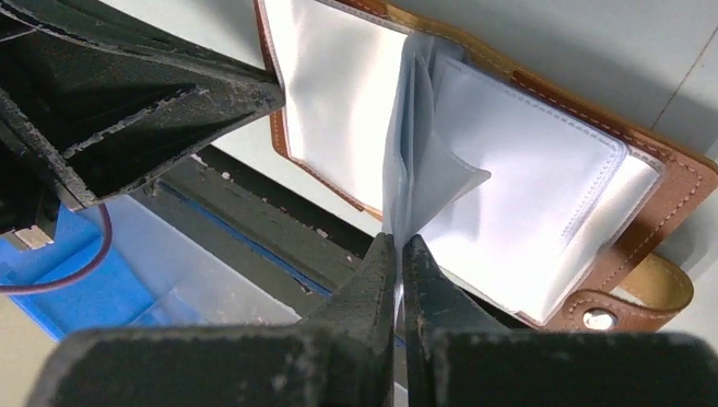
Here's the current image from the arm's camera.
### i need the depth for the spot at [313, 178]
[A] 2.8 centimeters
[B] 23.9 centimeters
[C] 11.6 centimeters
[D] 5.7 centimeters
B

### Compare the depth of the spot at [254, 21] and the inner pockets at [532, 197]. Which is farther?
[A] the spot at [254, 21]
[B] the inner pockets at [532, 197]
A

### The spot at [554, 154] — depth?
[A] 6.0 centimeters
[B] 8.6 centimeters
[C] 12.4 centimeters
C

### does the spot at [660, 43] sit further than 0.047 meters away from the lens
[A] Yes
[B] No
A

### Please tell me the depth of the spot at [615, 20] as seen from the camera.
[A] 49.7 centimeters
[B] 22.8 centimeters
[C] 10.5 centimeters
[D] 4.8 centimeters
C

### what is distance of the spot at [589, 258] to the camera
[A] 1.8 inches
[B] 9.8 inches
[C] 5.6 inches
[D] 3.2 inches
C

